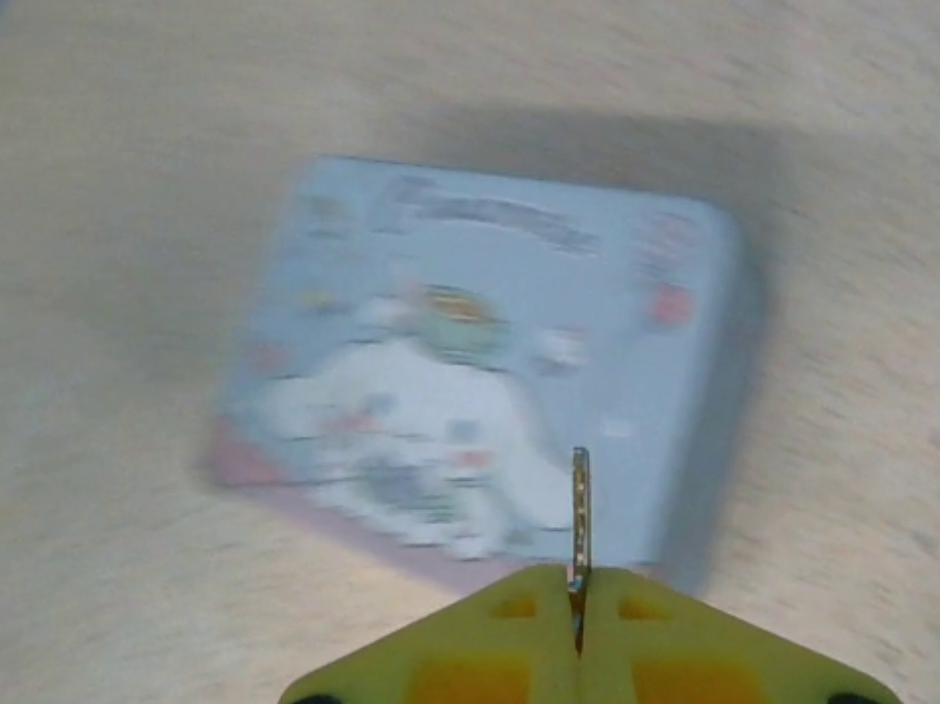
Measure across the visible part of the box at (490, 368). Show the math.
Physical span ≈ 12.4 cm
Endpoints: (443, 581), (533, 182)
Span in the image = sqrt((533 - 443)^2 + (581 - 182)^2) = 409 px
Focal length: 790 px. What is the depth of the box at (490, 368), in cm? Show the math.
Depth = focal length * physical span / span in the image = 790 * 12.4 / 409 = 24.0 cm
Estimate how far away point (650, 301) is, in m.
0.22
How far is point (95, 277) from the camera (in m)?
0.45
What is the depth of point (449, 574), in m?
0.23
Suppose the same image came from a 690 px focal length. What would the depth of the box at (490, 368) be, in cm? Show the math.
Depth = focal length * physical span / span in the image = 690 * 12.4 / 409 = 20.9 cm
